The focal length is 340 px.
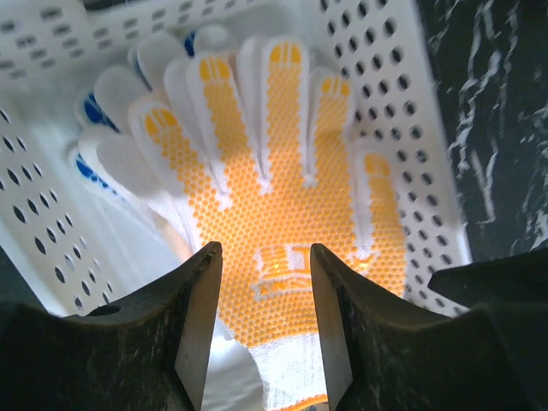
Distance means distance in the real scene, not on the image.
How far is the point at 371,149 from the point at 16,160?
190mm

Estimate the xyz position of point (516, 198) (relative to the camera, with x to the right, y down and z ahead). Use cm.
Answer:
(25.8, -1.1, 34.3)

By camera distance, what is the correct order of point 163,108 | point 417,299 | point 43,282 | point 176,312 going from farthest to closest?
point 417,299, point 163,108, point 43,282, point 176,312

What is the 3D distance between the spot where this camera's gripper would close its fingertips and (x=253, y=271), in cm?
5.5

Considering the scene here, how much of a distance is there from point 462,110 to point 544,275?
204 millimetres

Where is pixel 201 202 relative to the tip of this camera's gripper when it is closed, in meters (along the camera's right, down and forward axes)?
(-0.034, -0.022, 0.030)

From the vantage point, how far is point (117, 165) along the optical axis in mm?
166

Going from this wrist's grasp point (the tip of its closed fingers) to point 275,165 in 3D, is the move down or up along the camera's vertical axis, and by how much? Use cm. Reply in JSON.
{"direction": "up", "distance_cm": 4.3}

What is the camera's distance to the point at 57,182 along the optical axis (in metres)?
0.189

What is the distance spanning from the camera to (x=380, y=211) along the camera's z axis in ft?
0.626

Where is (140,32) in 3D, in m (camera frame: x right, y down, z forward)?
(-0.068, -0.095, 0.178)

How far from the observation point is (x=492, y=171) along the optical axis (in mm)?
323

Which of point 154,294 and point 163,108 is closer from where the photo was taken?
point 154,294

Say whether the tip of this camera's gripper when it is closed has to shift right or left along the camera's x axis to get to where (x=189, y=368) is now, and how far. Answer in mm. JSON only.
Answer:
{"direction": "left", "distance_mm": 20}

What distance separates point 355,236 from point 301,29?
0.462ft

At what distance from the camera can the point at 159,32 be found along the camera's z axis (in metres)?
0.185

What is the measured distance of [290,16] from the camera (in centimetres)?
21.8

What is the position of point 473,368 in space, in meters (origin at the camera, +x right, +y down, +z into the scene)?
(0.023, 0.017, 0.036)

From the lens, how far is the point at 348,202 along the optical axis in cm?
19.3

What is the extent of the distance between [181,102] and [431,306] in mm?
224

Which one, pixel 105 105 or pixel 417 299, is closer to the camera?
pixel 105 105

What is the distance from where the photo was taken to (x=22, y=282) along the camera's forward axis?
200 mm

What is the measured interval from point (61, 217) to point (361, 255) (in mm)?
163

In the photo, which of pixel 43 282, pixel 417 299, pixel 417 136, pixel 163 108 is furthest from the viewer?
pixel 417 299

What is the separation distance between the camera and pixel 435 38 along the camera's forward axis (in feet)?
0.898

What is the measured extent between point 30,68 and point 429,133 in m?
0.211

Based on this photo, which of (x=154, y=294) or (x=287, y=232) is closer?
(x=154, y=294)
